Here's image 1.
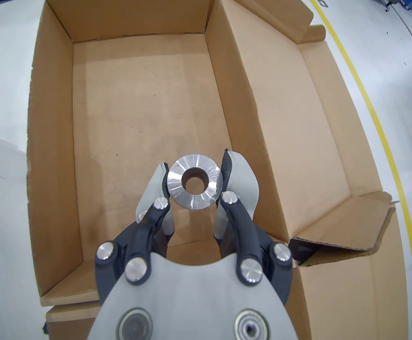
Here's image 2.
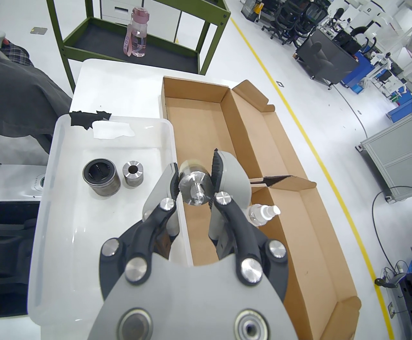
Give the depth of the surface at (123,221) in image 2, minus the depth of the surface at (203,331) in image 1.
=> 0.258m
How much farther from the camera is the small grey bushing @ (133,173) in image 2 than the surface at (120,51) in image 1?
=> 0.094m
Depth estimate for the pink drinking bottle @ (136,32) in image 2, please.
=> 0.711m
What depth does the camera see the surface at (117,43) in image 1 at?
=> 0.218m
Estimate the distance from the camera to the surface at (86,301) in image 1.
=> 0.108m
